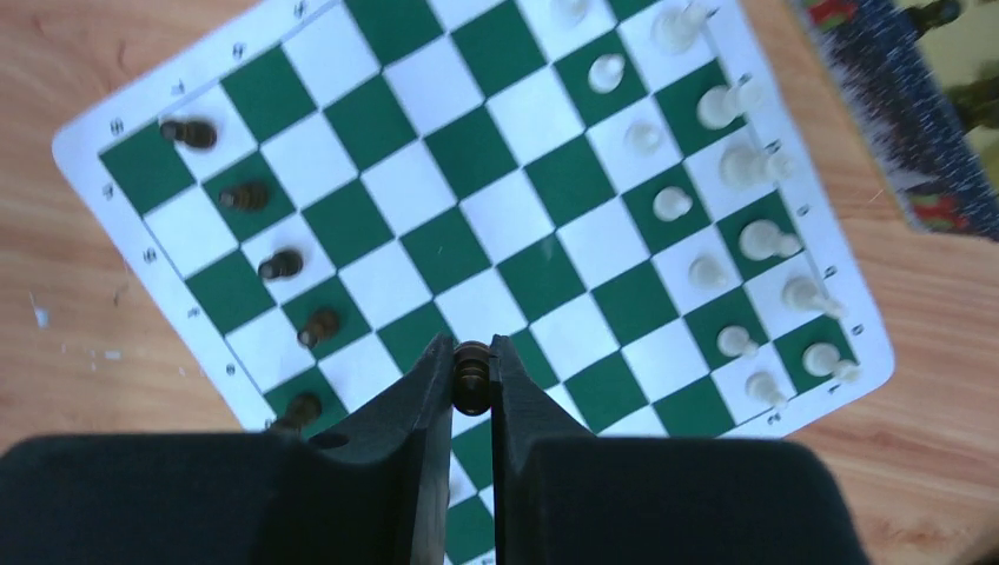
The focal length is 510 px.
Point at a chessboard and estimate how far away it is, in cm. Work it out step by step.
Position in the image: (394, 171)
Opposite edges: (97, 218), (834, 218)
Size in pixels = 834 - 97 = 737 px
True size ~ 38.8 cm
Distance from the camera = focal length * true size / size in pixels = 510 * 38.8 / 737 = 26.8 cm
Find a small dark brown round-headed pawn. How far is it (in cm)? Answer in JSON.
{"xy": [282, 265], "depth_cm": 24.8}
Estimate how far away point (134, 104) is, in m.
0.253
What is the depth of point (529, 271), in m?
0.269
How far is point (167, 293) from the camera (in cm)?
27.1
